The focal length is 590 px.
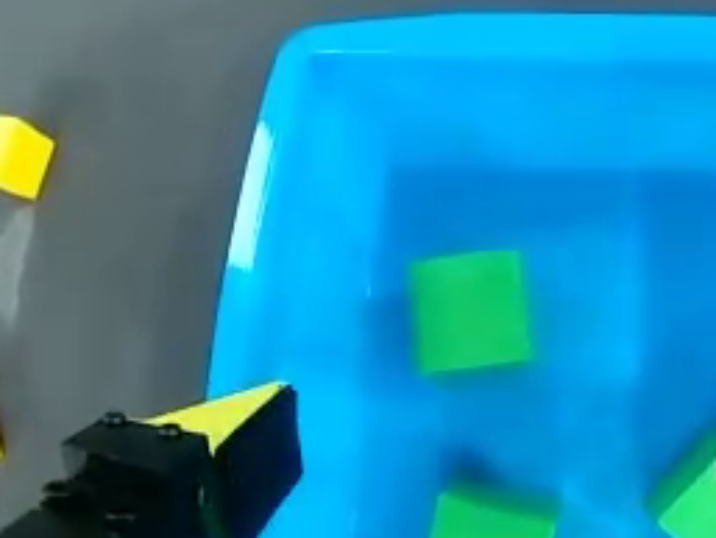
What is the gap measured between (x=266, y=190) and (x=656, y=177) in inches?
4.60

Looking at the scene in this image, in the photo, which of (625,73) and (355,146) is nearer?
(625,73)

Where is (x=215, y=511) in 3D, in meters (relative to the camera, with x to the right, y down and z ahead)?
(-0.025, 0.039, 0.089)

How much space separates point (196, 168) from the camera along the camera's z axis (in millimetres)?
236

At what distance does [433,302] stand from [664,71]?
0.267ft

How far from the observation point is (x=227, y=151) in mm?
232

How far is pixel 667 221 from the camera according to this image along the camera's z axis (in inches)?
6.33

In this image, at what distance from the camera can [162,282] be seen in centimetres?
22.8

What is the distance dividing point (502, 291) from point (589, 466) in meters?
0.06

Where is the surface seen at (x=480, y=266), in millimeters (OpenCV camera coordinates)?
(32, -1, 150)

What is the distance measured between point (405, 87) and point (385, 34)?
0.02m

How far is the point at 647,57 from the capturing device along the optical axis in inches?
4.34

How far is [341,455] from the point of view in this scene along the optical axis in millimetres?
173

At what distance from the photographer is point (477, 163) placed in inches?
7.14

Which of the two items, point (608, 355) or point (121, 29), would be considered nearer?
point (608, 355)

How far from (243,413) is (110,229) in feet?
0.56

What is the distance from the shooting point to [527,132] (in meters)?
0.16

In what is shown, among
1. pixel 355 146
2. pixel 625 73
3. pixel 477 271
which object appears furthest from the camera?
pixel 355 146

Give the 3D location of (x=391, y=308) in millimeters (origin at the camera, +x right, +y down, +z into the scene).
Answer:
(10, 12, 186)

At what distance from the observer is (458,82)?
13.7 centimetres

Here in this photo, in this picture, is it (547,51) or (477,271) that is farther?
(477,271)

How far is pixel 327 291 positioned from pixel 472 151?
6.1 centimetres

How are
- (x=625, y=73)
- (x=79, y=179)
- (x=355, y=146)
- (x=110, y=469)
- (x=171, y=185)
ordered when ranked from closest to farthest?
(x=110, y=469) < (x=625, y=73) < (x=355, y=146) < (x=171, y=185) < (x=79, y=179)
